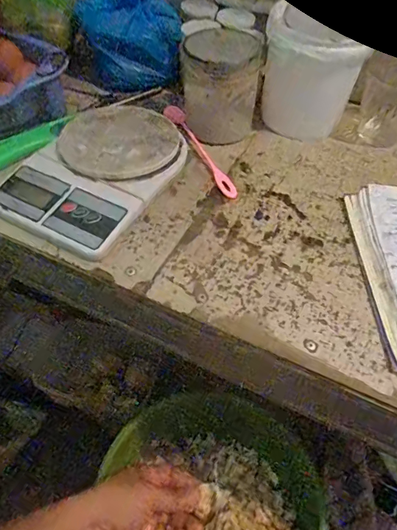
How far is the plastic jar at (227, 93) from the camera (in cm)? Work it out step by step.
Opposite edges: (221, 27), (221, 145)
Actual size across the line of sight ≈ 14.4 cm
Size in pixels = 145 - 27 = 118 px
Focal length ≈ 410 px
Depth = focal length · actual size / size in pixels = 410 · 14.4 / 118 = 50.0 cm
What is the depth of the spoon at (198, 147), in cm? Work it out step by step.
Opposite edges: (168, 105), (236, 198)
Actual size across the line of sight ≈ 14.0 cm
Size in pixels = √((236 - 168)² + (198 - 105)²) = 115 px
Depth = focal length · actual size / size in pixels = 410 · 14.0 / 115 = 49.9 cm
